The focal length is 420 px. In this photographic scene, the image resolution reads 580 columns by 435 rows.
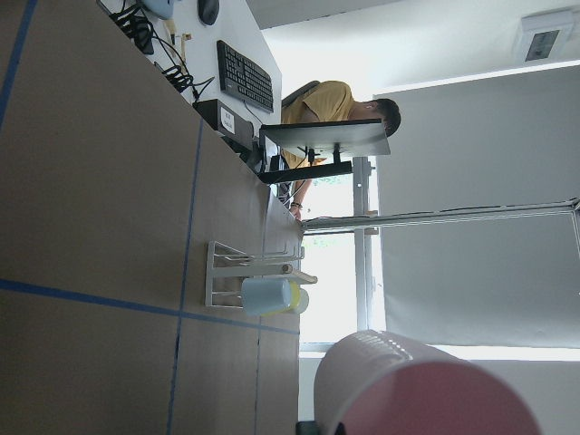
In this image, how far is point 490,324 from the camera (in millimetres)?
2389

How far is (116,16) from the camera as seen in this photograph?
71.4 centimetres

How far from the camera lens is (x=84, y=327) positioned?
53.2 cm

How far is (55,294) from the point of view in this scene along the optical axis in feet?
1.62

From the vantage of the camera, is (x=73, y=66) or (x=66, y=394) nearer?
(x=66, y=394)

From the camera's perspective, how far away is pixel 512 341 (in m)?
2.34

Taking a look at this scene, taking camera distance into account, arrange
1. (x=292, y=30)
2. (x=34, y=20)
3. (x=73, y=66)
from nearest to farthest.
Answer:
(x=34, y=20), (x=73, y=66), (x=292, y=30)

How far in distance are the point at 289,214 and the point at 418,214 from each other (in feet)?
1.47

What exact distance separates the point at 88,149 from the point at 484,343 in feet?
7.90

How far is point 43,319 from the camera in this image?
1.557 ft

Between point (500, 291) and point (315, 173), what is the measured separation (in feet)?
5.40

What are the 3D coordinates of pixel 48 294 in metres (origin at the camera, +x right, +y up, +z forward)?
(-0.278, -0.085, 0.484)

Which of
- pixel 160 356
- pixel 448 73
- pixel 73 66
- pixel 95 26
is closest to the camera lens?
pixel 73 66

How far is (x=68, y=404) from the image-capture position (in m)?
0.50

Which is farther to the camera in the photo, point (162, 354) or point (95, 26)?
point (162, 354)

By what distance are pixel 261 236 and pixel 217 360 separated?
1.283 ft

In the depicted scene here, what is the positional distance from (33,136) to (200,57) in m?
0.72

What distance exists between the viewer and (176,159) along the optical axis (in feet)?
2.53

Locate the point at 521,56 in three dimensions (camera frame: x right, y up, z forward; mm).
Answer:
(1343, 949, 2440)

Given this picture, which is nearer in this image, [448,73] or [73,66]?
[73,66]

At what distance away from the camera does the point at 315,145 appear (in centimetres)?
127.4

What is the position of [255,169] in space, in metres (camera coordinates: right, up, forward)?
(-0.112, 0.161, 1.334)

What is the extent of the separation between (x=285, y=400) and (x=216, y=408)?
0.48 m
